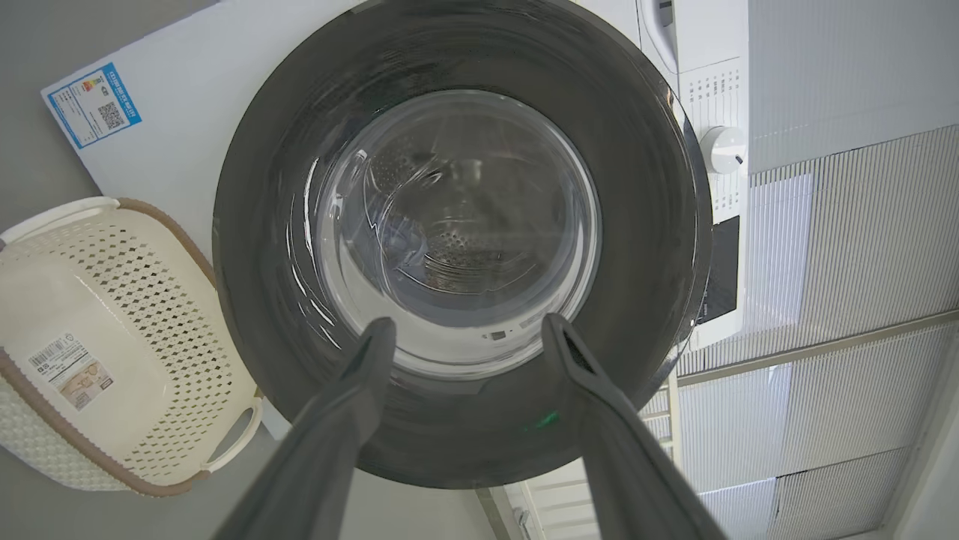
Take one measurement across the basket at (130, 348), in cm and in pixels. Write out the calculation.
Actual span ≈ 27.6 cm
Edge pixels: (130, 200), (130, 489)
Apparent span = 489 - 200 = 289 px
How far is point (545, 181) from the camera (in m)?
0.426
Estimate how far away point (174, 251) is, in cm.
41.9
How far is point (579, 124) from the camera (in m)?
0.366
